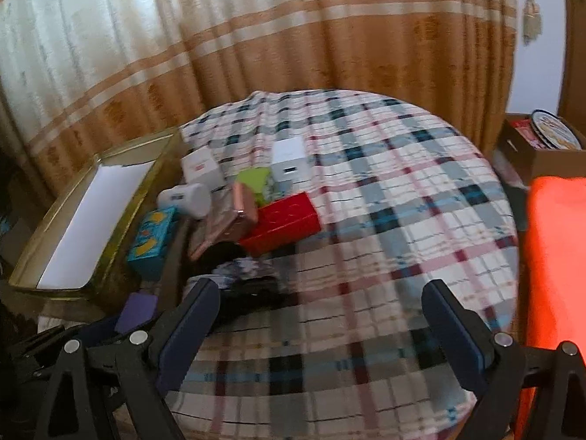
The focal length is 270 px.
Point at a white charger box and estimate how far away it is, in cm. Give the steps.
Pixel: (288, 164)
Edge pixels: (271, 164), (306, 157)
Size in pixels = √((306 − 271)² + (164 − 157)²) = 36 px
Actual size ≈ 3.6 cm
Depth = focal length × actual size ÷ size in pixels = 270 × 3.6 ÷ 36 = 27.0 cm
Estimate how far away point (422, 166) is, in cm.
24.3
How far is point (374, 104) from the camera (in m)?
0.366
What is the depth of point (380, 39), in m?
0.611
